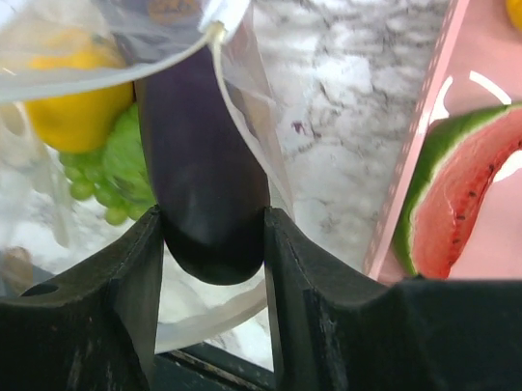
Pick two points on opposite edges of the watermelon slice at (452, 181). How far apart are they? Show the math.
Real size: about 12.5 cm
Endpoints: (400, 261), (504, 104)
Size in the image = sqrt((504 - 400)^2 + (261 - 104)^2) = 188 px
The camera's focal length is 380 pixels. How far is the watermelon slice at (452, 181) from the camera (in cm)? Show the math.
Distance from the camera = focal length * real size / size in the image = 380 * 12.5 / 188 = 25.3 cm
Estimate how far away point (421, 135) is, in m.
0.208
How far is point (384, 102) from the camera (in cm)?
28.9
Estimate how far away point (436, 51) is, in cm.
23.8
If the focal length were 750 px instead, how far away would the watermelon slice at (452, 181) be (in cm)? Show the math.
Distance from the camera = focal length * real size / size in the image = 750 * 12.5 / 188 = 49.9 cm
